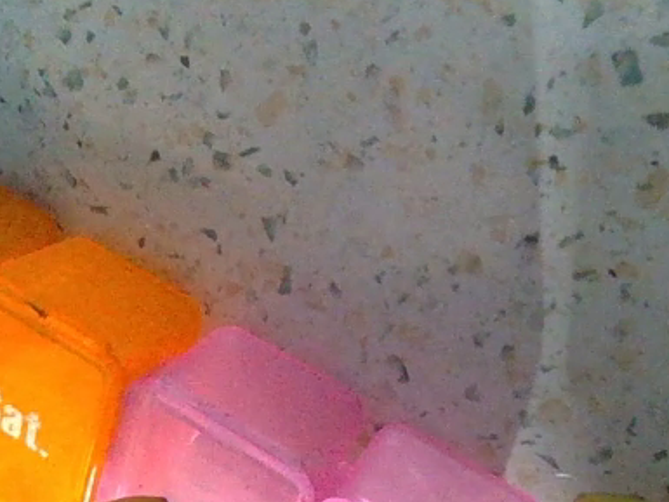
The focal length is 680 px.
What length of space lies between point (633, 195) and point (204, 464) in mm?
66

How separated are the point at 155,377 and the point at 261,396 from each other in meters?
0.015

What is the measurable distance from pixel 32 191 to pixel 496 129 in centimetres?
7.9

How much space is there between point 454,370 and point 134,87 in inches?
2.60

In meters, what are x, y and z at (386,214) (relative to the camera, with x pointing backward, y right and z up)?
(-0.099, 0.008, 0.005)

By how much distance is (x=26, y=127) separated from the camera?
11.7 centimetres

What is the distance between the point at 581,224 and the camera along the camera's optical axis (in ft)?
0.295

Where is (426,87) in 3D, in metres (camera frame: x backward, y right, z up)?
(-0.094, 0.013, 0.022)

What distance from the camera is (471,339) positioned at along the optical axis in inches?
3.84

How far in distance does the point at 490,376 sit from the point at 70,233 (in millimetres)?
73

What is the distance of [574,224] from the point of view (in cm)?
9.0

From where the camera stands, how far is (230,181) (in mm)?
106

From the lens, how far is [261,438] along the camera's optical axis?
87 millimetres

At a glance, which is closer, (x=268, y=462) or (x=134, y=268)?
(x=268, y=462)

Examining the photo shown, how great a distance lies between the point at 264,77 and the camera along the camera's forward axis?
0.332 feet

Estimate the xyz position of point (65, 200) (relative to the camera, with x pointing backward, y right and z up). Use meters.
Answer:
(-0.116, -0.045, 0.008)

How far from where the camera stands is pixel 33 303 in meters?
0.094

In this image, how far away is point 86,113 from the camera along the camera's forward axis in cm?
11.2

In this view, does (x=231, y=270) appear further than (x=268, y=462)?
Yes
